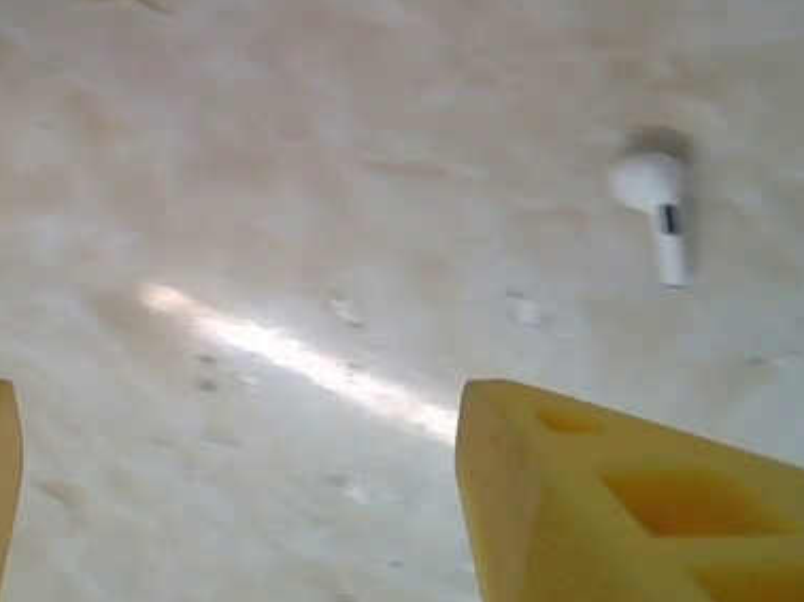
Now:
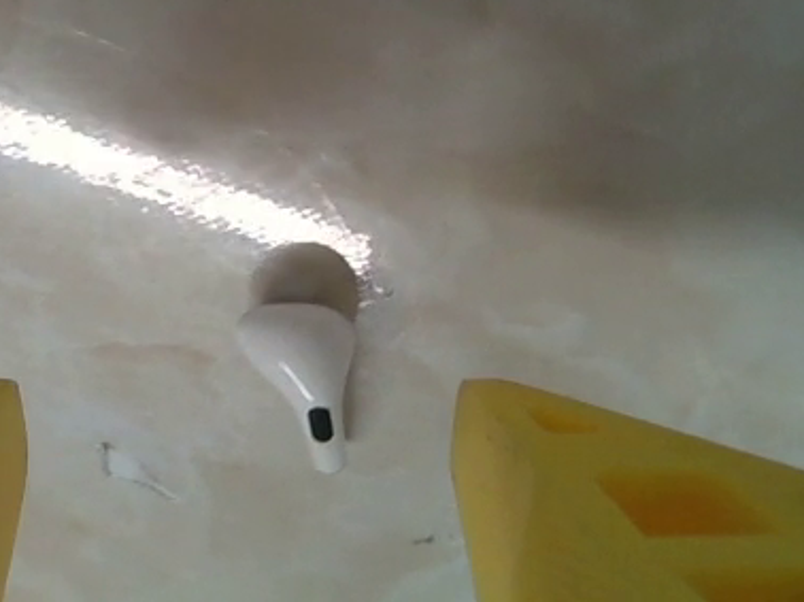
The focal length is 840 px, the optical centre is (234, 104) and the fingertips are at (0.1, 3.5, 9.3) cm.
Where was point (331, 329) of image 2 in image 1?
[671, 163]
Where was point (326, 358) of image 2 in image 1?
[670, 177]
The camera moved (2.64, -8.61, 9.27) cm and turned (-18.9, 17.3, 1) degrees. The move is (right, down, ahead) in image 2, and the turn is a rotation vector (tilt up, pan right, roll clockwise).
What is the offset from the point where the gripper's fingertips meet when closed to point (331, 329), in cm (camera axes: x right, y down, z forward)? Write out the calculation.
In image 1: (671, 163)
Lens distortion: small
Without the rotation = (671, 163) rotated by (18.9, -17.3, -1) degrees = (390, -118)
Disparity in y = -118 − 329 = -447 px
Pixels from centre = -118 − 104 = -222 px
Depth = (focal length × move down − pixels from centre × move ahead) / disparity = (840 × (-8.61) − (-222) × 9.27) / (-447) = (-7232.4 − (-2057.94)) / (-447) = -5174.46 / (-447) = 11.6 cm
Right of the camera = (x − centre x) × depth / focal length = (331 − 234) × 11.6 / 840 = 1.3 cm
Down from the camera = (y − centre y) × depth / focal length = (329 − 104) × 11.6 / 840 = 3.1 cm
From the fingertips = (right, down, depth) − fingertips = (1.3, 3.1, 11.6) − (0.1, 3.5, 9.3) = (1.2, -0.4, 2.3) cm
Between the fingers? no
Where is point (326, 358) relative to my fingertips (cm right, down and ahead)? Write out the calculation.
In image 1: (670, 177)
Lens distortion: small
Without the rotation = (670, 177) rotated by (18.9, -17.3, -1) degrees = (388, -105)
Disparity in y = -105 − 358 = -463 px
Pixels from centre = -105 − 104 = -209 px
Depth = (focal length × move down − pixels from centre × move ahead) / disparity = (840 × (-8.61) − (-209) × 9.27) / (-463) = (-7232.4 − (-1937.43)) / (-463) = -5294.97 / (-463) = 11.4 cm
Right of the camera = (x − centre x) × depth / focal length = (326 − 234) × 11.4 / 840 = 1.2 cm
Down from the camera = (y − centre y) × depth / focal length = (358 − 104) × 11.4 / 840 = 3.4 cm
From the fingertips = (right, down, depth) − fingertips = (1.2, 3.4, 11.4) − (0.1, 3.5, 9.3) = (1.1, -0.1, 2.1) cm
Between the fingers? no
